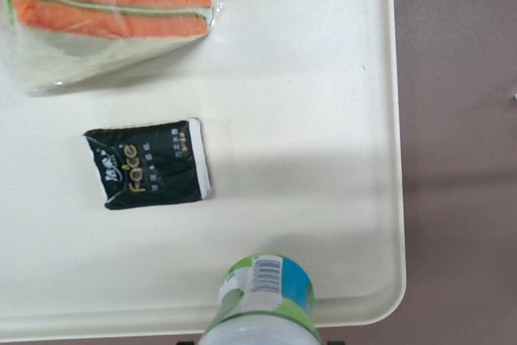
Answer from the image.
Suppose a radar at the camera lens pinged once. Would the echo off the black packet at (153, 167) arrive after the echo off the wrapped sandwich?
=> Yes.
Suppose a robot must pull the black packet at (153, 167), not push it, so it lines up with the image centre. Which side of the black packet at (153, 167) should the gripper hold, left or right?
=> Right.
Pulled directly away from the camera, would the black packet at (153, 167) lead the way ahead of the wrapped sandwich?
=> Yes.
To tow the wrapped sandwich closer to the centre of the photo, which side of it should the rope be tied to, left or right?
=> Right.
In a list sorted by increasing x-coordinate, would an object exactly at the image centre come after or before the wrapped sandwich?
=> After.
